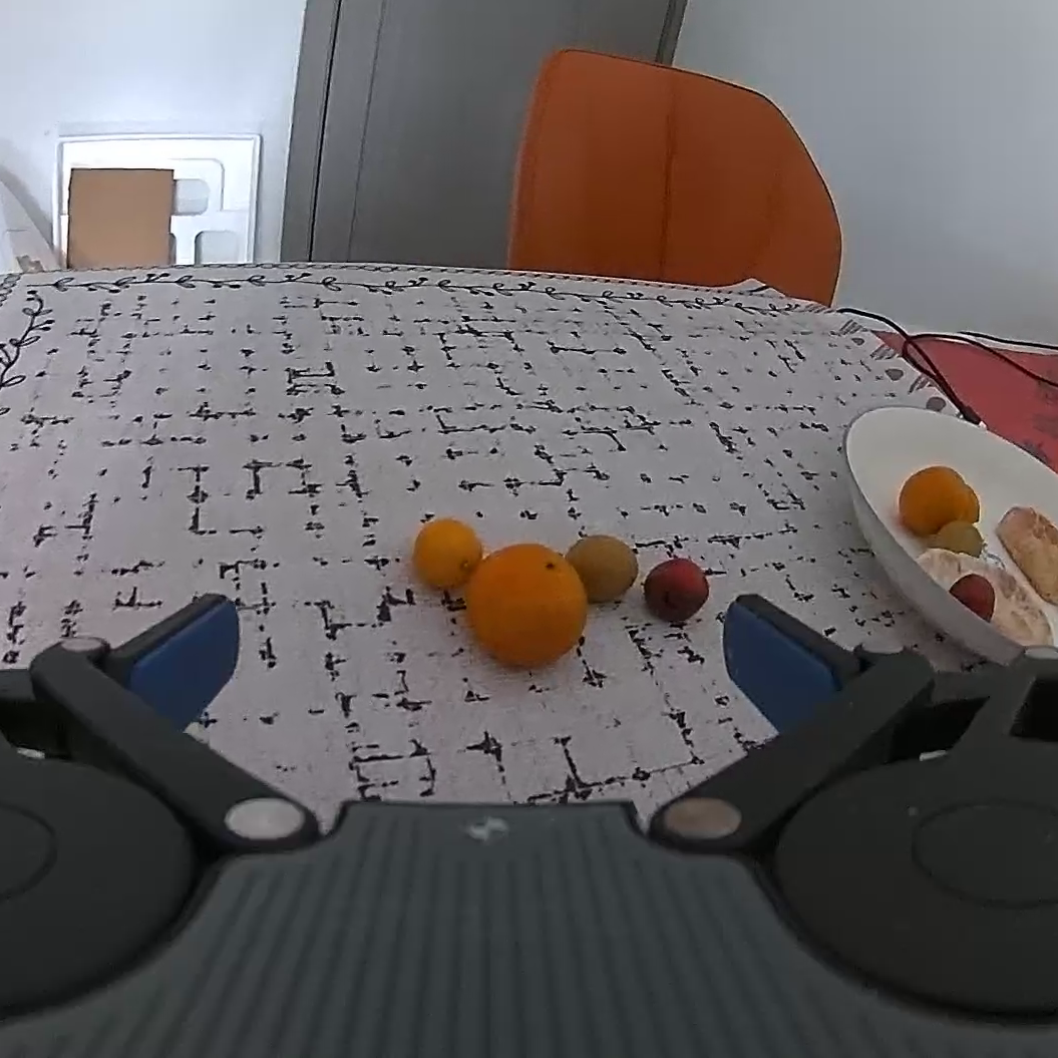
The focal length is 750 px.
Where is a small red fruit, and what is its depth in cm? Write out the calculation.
Location: (673, 589)
Endpoints: (652, 612), (698, 566)
Span in the image = sqrt((698 - 652)^2 + (612 - 566)^2) = 65 px
Physical span: about 2.5 cm
Depth = focal length * physical span / span in the image = 750 * 2.5 / 65 = 28.8 cm
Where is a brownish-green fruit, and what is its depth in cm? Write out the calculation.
Location: (606, 567)
Endpoints: (589, 535), (622, 596)
Span in the image = sqrt((622 - 589)^2 + (596 - 535)^2) = 69 px
Physical span: about 2.7 cm
Depth = focal length * physical span / span in the image = 750 * 2.7 / 69 = 29.3 cm
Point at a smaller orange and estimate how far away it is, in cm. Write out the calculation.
Location: (444, 544)
Endpoints: (425, 582), (464, 524)
Span in the image = sqrt((464 - 425)^2 + (582 - 524)^2) = 70 px
Physical span: about 2.5 cm
Depth = focal length * physical span / span in the image = 750 * 2.5 / 70 = 26.8 cm
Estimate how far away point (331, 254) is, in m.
1.734
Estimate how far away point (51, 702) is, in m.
0.076
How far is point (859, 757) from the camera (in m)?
0.068
